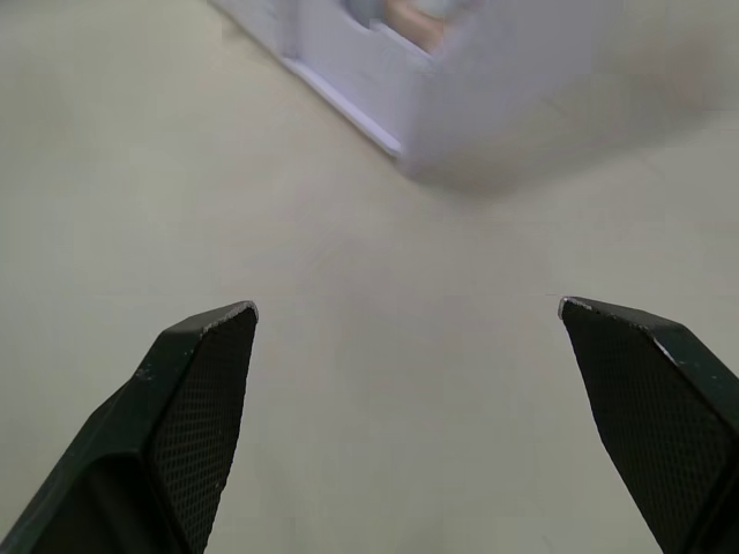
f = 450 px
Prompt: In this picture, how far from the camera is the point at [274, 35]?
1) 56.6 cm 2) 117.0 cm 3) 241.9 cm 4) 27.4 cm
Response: 4)

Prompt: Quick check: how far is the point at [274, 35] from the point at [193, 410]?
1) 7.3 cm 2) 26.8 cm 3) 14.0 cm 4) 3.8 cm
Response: 2)

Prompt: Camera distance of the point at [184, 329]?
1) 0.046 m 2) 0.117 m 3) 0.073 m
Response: 3)

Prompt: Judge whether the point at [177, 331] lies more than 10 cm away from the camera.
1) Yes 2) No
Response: 2)

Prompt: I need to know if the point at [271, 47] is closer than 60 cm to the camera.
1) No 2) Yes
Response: 2)

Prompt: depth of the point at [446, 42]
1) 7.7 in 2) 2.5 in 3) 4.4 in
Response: 1)

